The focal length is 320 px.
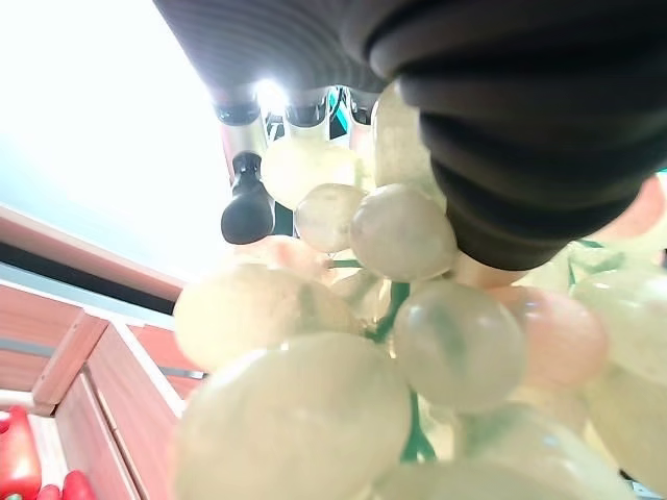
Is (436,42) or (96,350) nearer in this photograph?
(436,42)

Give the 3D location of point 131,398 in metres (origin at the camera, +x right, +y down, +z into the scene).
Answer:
(-0.251, 0.155, 0.394)

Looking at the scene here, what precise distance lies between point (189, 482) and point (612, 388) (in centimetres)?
9.0

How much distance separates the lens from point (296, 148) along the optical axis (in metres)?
0.116

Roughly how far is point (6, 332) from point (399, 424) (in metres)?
0.561

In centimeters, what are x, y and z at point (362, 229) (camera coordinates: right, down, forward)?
(0.5, -0.9, 7.5)

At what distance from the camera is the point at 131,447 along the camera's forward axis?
1.157 feet

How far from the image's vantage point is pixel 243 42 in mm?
67

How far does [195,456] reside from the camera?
6.2 cm

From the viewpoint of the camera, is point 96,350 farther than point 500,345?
Yes

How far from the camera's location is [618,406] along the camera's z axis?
7.1cm

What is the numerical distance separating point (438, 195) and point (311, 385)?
0.164 feet

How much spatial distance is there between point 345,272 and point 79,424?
502 millimetres

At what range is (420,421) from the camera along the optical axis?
7.2 centimetres

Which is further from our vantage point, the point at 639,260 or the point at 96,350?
the point at 96,350

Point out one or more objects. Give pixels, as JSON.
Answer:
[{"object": "grapes", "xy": [344, 344]}]

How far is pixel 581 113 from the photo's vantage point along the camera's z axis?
46 mm

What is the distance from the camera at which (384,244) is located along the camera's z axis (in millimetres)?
72
